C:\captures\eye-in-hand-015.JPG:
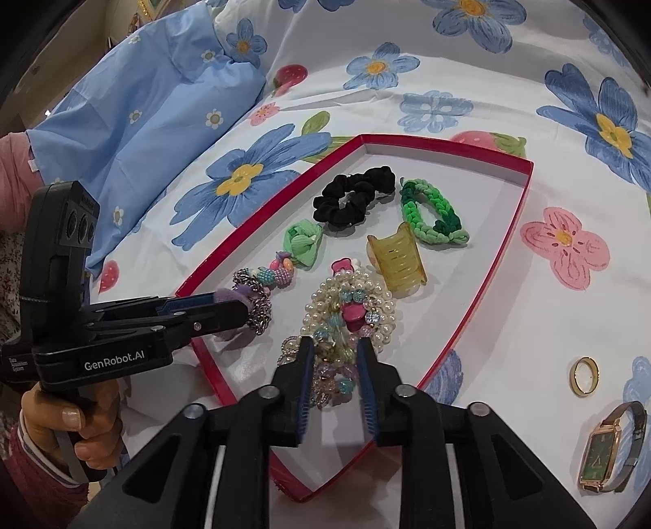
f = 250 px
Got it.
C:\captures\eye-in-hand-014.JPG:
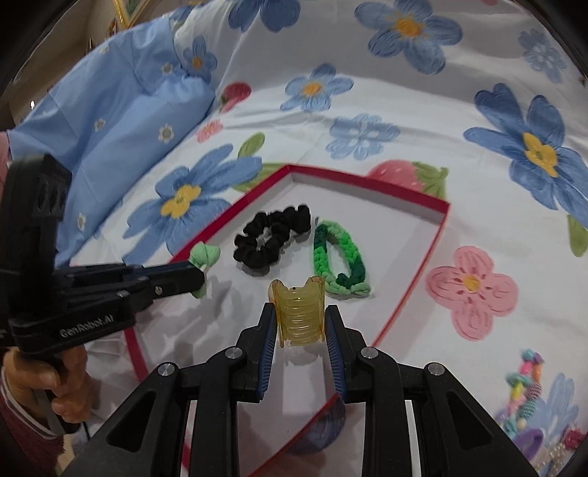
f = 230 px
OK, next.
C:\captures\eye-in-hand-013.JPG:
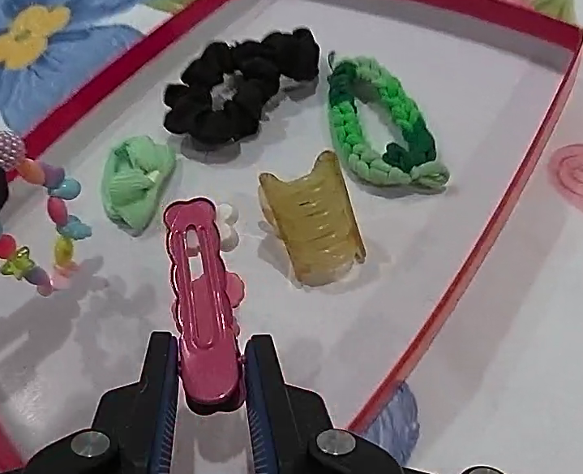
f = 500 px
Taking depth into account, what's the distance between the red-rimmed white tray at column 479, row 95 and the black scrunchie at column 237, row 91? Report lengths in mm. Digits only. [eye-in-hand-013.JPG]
115
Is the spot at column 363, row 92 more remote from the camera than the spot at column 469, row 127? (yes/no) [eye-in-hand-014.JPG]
Yes.
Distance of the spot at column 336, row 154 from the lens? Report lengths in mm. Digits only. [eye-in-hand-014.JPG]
309
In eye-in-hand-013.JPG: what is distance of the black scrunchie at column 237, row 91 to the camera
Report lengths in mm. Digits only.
228
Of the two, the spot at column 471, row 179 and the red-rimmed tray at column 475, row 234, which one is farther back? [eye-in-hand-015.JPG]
spot at column 471, row 179
